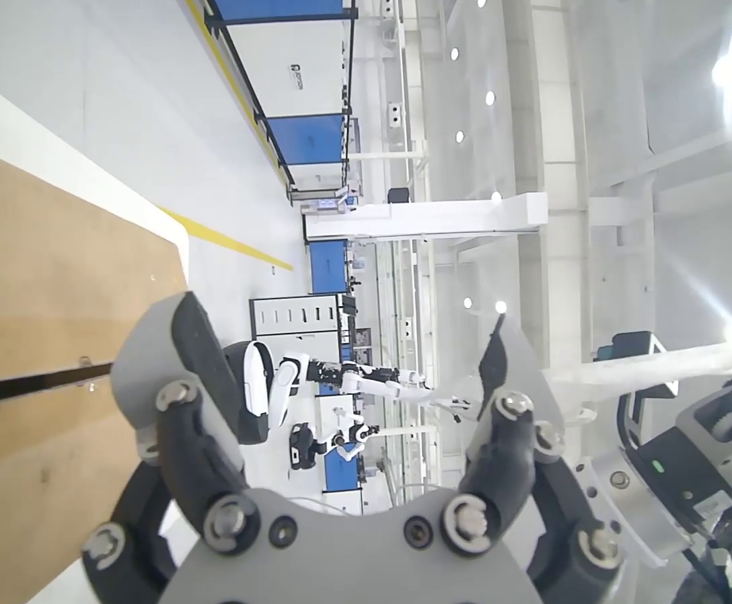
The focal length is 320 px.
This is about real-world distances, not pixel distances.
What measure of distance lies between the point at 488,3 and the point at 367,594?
24.556 ft

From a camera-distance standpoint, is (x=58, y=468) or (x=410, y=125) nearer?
(x=58, y=468)

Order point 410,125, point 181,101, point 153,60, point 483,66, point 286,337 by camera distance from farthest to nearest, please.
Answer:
1. point 410,125
2. point 483,66
3. point 286,337
4. point 181,101
5. point 153,60

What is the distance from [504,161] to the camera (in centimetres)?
558.7

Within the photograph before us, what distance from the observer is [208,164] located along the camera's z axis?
7.415 ft

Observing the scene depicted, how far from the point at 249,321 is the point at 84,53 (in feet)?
7.477

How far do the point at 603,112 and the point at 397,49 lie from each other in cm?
384.8

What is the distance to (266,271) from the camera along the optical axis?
149.84 inches

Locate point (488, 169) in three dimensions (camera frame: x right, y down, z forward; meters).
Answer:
(2.182, -2.370, 5.827)

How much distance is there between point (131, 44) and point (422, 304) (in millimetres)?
6416

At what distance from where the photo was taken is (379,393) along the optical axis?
6.993 feet

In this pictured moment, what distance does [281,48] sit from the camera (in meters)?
2.656

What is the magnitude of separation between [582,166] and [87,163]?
626.5 centimetres

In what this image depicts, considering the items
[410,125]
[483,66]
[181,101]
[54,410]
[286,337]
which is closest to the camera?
[54,410]

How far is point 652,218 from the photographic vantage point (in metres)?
4.281

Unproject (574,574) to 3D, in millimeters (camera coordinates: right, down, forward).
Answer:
(42, 55, 62)

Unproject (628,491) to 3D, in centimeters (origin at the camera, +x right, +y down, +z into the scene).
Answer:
(17.2, 12.5, 20.3)

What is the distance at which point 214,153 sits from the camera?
7.851 ft

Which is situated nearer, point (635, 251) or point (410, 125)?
point (635, 251)

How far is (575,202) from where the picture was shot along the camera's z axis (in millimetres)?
5162

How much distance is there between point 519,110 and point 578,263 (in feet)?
8.850

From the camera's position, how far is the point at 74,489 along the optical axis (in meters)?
0.183

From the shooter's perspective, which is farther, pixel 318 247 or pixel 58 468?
pixel 318 247
